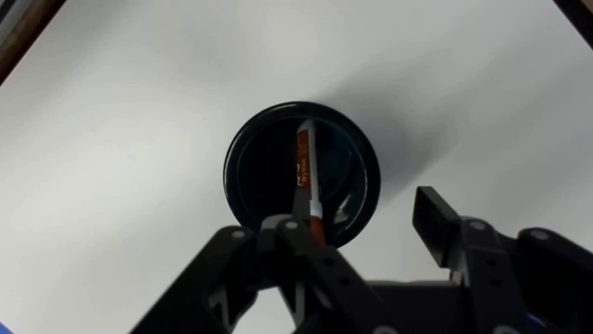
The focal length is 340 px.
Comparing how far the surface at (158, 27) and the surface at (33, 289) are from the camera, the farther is the surface at (33, 289).
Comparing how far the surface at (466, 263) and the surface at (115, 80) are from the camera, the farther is the surface at (115, 80).
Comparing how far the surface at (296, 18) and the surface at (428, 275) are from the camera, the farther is the surface at (428, 275).
